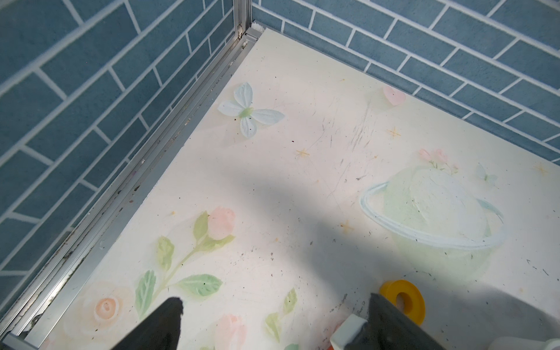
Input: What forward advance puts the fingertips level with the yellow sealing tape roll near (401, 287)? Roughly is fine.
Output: 0.12 m
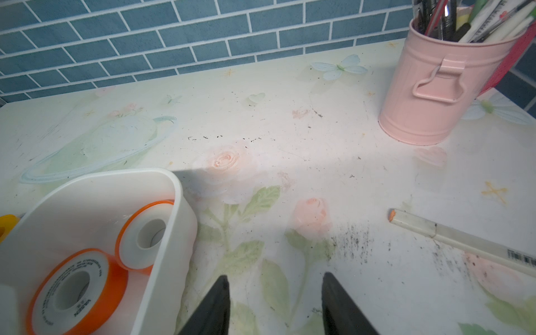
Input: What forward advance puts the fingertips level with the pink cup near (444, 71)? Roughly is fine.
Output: 0.15 m
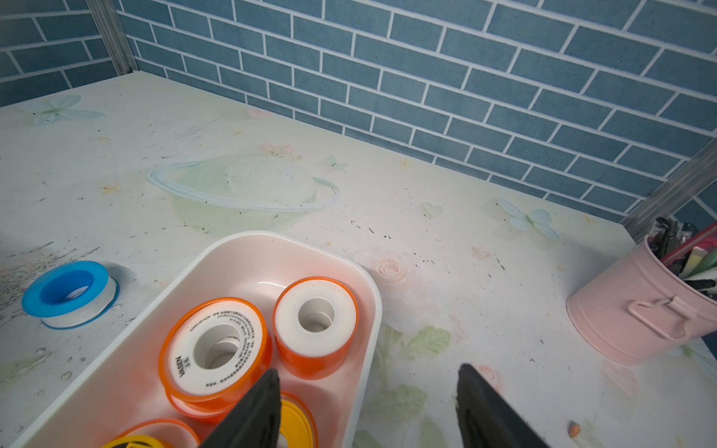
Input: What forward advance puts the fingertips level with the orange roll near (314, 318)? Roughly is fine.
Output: 0.12 m
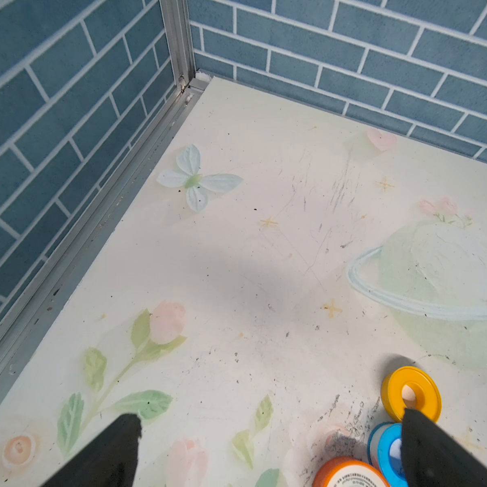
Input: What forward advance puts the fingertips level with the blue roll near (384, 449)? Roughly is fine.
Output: 0.09 m
